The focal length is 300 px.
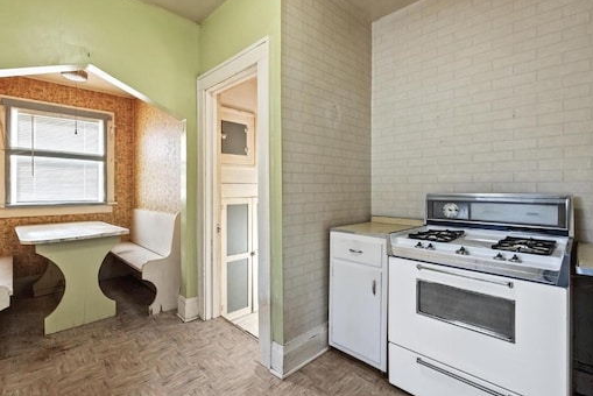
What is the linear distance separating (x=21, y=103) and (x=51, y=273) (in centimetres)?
206

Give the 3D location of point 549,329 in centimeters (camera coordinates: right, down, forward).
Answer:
(111, 57, 141)

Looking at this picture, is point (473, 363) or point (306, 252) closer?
point (473, 363)

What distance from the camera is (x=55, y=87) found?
11.8ft

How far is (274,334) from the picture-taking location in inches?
83.5

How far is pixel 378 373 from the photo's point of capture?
2.12 m

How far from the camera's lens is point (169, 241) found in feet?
10.3

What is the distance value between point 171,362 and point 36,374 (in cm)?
88

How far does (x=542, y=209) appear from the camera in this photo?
192 cm

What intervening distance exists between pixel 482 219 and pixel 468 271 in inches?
26.2

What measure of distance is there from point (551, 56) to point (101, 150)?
4.75 m

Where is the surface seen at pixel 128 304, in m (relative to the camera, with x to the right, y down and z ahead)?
(-1.82, 1.14, 3.17)

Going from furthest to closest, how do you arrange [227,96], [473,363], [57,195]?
[57,195] → [227,96] → [473,363]

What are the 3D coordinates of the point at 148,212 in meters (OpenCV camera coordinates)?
(-1.92, 0.18, 3.76)

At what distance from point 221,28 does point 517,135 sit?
244 cm

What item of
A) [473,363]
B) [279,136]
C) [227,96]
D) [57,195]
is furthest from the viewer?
[57,195]

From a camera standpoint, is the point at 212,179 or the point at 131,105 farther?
the point at 131,105

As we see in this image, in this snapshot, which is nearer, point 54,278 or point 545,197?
point 545,197

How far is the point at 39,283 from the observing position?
340cm

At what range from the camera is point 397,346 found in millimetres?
1907

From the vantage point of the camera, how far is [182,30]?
8.90 feet

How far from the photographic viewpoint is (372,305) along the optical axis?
6.86 ft

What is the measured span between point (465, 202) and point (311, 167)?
1.11 m
